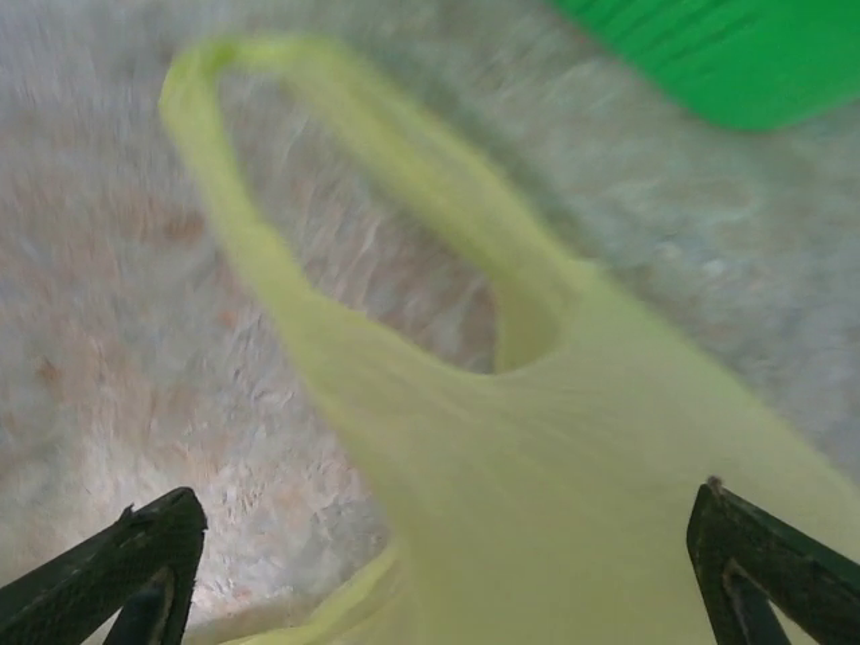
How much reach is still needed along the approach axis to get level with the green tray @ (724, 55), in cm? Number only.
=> 9
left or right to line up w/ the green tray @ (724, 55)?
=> right
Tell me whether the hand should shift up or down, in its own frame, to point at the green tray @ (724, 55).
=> up
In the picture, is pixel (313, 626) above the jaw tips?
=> no
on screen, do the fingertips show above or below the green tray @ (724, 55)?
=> below
